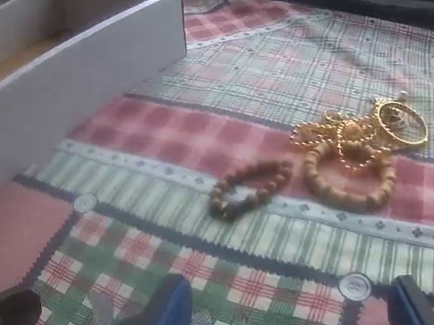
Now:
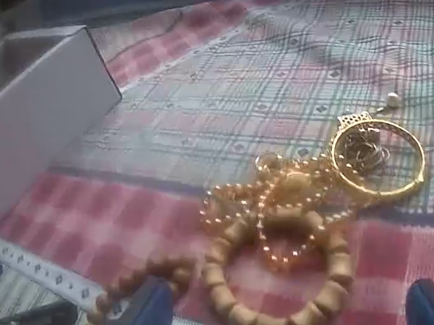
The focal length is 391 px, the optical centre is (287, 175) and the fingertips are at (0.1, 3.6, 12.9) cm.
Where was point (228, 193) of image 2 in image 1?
[308, 129]
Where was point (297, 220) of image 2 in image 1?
[360, 148]
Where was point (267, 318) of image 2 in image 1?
[354, 195]
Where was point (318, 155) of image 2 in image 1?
[361, 117]
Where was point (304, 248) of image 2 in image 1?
[367, 163]
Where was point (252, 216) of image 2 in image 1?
[332, 142]
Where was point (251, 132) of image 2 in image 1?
[311, 97]
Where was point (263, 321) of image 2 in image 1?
[353, 196]
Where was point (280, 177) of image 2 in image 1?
[344, 124]
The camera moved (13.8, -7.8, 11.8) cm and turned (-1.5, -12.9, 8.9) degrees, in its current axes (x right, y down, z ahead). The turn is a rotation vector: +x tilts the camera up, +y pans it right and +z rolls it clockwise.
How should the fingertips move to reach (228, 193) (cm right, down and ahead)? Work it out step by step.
In image 1: (308, 129)
Lens distortion: small
With the camera's turn undone = (308, 129) rotated by (1.5, 12.9, -8.9) degrees = (390, 107)
Disparity in x = 390 - 228 = 162 px
Pixels from centre = 390 - 287 = 103 px
Depth = (focal length · move right - pixels from centre · move ahead) / disparity = (391 · 13.8 - 103 · 11.8) / 162 = (5395.8 - 1215.4) / 162 = 4180.4 / 162 = 25.8 cm
Right of the camera = (x - centre x) · depth / focal length = (228 - 287) · 25.8 / 391 = -3.9 cm
Down from the camera = (y - centre y) · depth / focal length = (193 - 175) · 25.8 / 391 = 1.2 cm
From the fingertips = (right, down, depth) - fingertips = (-3.9, 1.2, 25.8) - (0.1, 3.6, 12.9) = (-4.0, -2.4, 12.9) cm
Between the fingers? no
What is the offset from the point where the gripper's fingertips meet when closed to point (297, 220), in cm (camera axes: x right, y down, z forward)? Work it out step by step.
In image 1: (360, 148)
Lens distortion: small
With the camera's turn undone = (360, 148) rotated by (1.5, 12.9, -8.9) degrees = (450, 116)
Disparity in x = 450 - 297 = 153 px
Pixels from centre = 450 - 287 = 163 px
Depth = (focal length · move right - pixels from centre · move ahead) / disparity = (391 · 13.8 - 163 · 11.8) / 153 = (5395.8 - 1923.4) / 153 = 3472.4 / 153 = 22.7 cm
Right of the camera = (x - centre x) · depth / focal length = (297 - 287) · 22.7 / 391 = 0.6 cm
Down from the camera = (y - centre y) · depth / focal length = (220 - 175) · 22.7 / 391 = 2.6 cm
From the fingertips = (right, down, depth) - fingertips = (0.6, 2.6, 22.7) - (0.1, 3.6, 12.9) = (0.5, -1.0, 9.8) cm
Between the fingers? no
